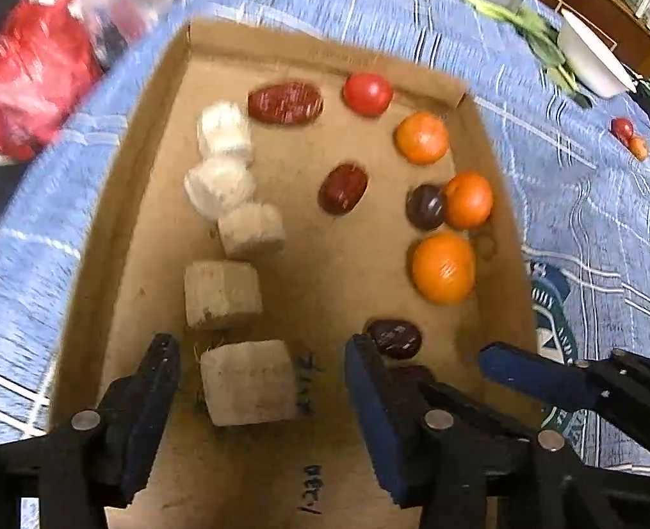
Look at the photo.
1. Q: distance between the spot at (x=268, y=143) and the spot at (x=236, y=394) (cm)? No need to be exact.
14 cm.
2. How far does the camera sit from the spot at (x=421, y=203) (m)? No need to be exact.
0.21 m.
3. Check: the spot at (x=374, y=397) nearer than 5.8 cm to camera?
No.
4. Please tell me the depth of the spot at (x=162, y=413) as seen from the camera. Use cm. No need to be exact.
9 cm.
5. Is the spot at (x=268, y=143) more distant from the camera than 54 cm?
No.
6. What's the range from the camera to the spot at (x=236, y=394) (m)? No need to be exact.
0.13 m.
